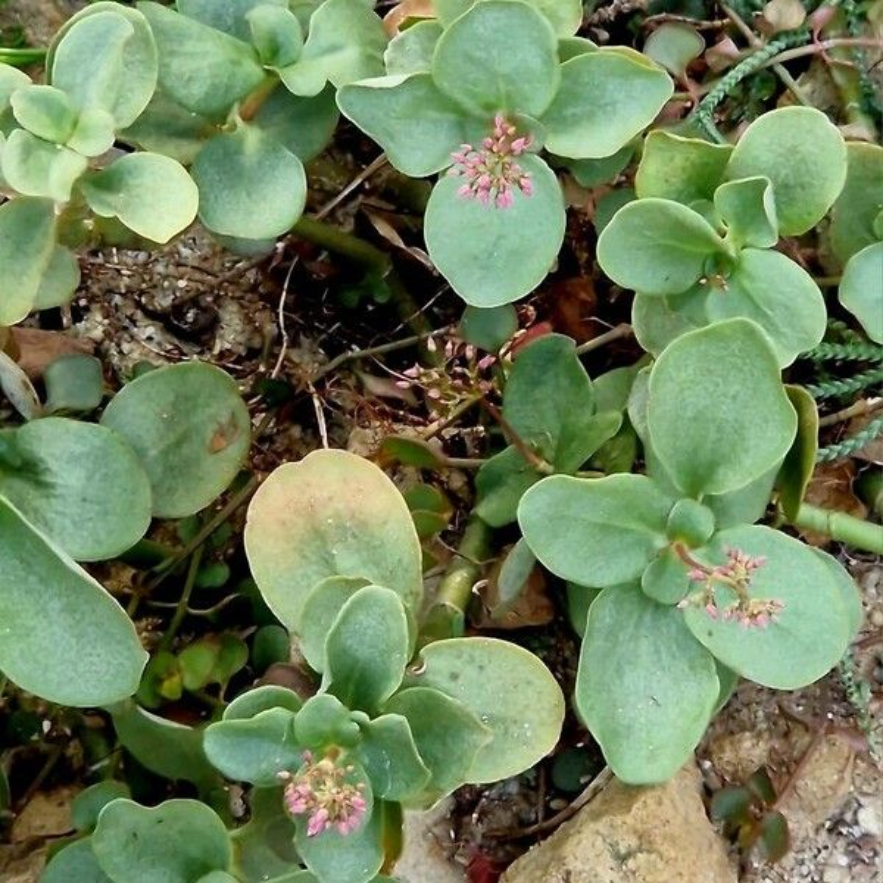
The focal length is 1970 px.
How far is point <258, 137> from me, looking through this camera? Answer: 0.383 metres
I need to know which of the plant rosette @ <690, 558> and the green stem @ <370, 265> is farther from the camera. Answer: the green stem
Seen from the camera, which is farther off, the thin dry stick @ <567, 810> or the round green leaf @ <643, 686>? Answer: the thin dry stick
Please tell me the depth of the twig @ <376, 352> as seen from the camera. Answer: 0.447 metres
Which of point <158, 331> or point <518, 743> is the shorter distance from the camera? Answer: point <518, 743>
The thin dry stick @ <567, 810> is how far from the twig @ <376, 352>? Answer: 0.110 metres
